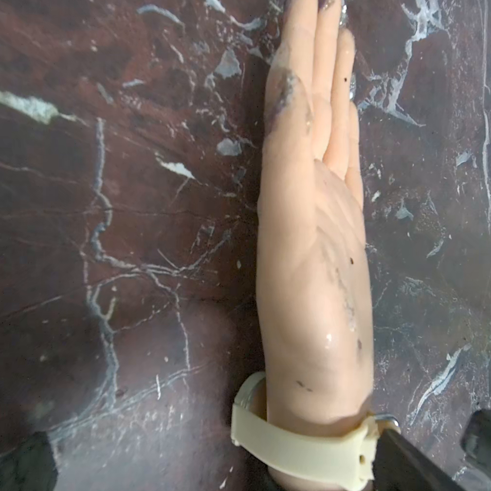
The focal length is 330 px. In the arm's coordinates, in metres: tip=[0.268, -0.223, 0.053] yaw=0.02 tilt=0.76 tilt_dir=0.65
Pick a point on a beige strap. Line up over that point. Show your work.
Beige strap: pixel (336, 461)
Where the gripper would land: (152, 395)
Offset right in the picture ≈ 0.047 m
Offset up in the picture ≈ -0.018 m
Picture right, in the arm's axes = (cos(yaw), sin(yaw)) = (cos(0.02), sin(0.02)) = (1.000, 0.020)
Picture up, in the arm's axes = (-sin(yaw), cos(yaw)) = (-0.020, 1.000)
Move = offset right × picture right + offset up × picture up = 0.047 × (1.000, 0.020) + (-0.018) × (-0.020, 1.000) = (0.047, -0.017) m
Goal = tip + move = (0.268, -0.223) + (0.047, -0.017) = (0.315, -0.240) m
Distance to move = √(0.047² + (-0.017)²) = 0.050 m
Lined up already (within 0.02 m)? 0.050 ≥ 0.02, so no
